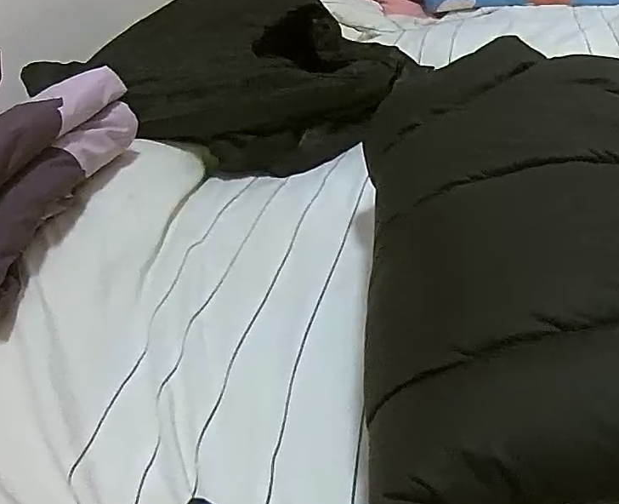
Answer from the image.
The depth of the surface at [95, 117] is 522 millimetres.
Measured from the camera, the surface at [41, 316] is 395 millimetres away.
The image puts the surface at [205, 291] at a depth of 465 millimetres.
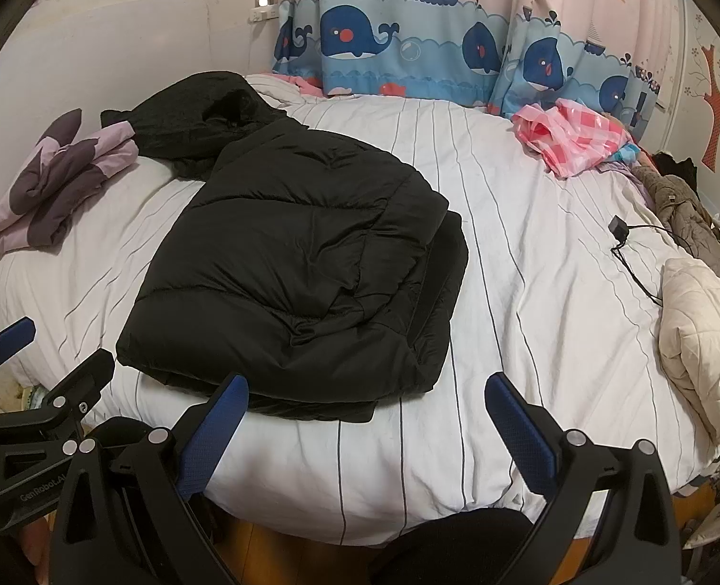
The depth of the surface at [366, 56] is 806 millimetres.
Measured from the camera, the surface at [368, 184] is 258 millimetres away.
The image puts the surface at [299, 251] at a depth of 223 millimetres.
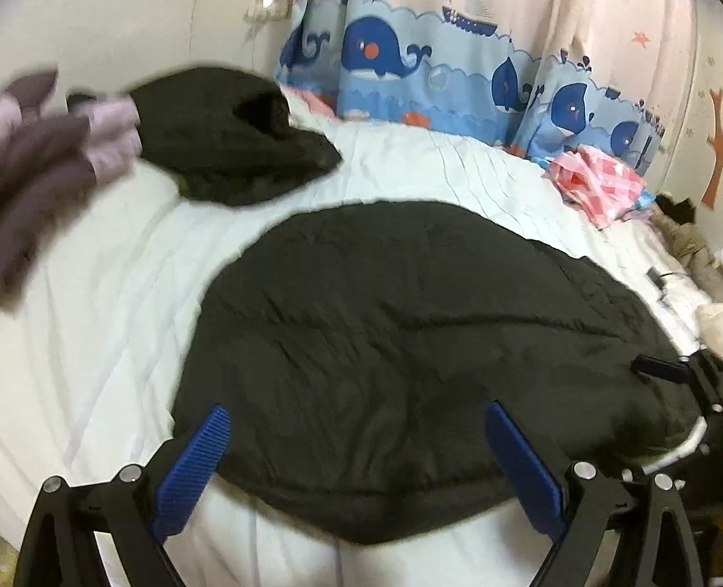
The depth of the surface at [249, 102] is 533 millimetres.
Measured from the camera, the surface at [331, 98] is 950 millimetres away.
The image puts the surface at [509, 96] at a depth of 937 millimetres.
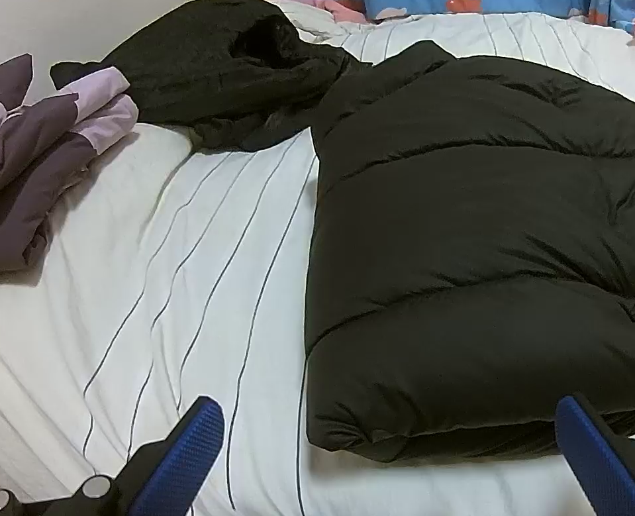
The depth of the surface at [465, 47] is 738 millimetres.
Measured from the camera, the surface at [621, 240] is 174 millimetres away.
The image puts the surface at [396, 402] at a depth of 162 millimetres.
